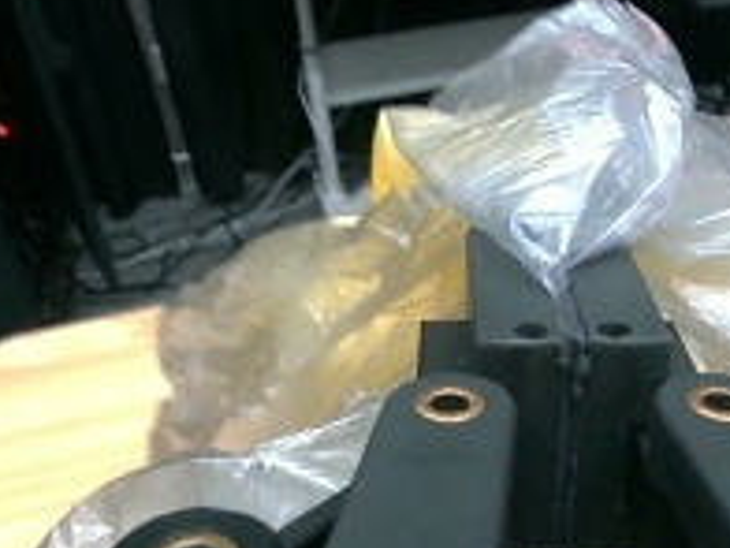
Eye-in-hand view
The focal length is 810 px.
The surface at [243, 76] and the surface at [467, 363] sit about 198.7 centimeters from each other.
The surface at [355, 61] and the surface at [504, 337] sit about 190.5 centimeters from each other.
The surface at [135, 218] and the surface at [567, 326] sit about 207.5 centimeters from each other.
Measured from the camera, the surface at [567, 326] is 8.7 centimeters away.
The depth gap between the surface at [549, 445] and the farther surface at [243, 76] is 191.0 centimeters.
